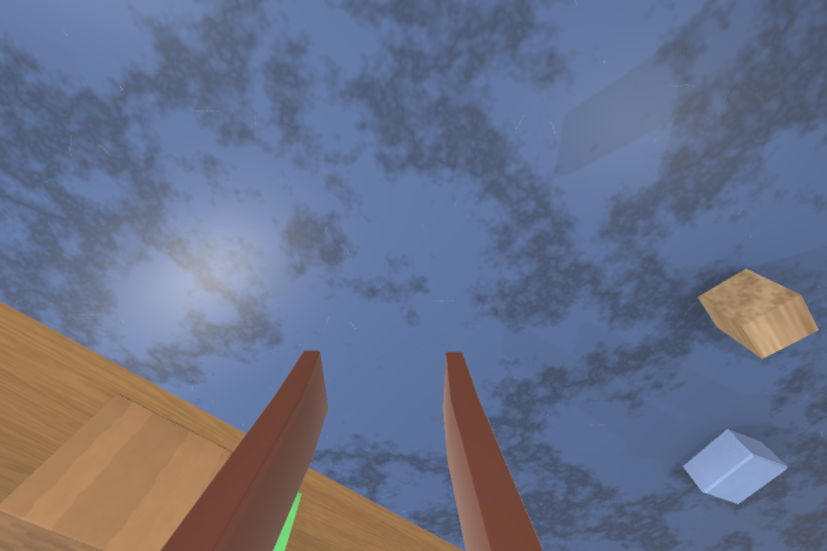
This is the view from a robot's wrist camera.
- jaws-to-block @ 733,466 translation (inches; use signs: + is right and up and forward): [8.7, -5.7, 2.8]
- sideways alignment to the block @ 758,313 (inches; positive means right): 7.0
- horizontal and vertical TCP correction for the surface at 575,35 (inches; use signs: + is right and up): [3.0, 4.1]
- the surface at 145,124 approach-axis distance ahead of gripper (inches): 3.5
- lateral correction for the surface at 145,124 (inches; count right as positive): -4.7
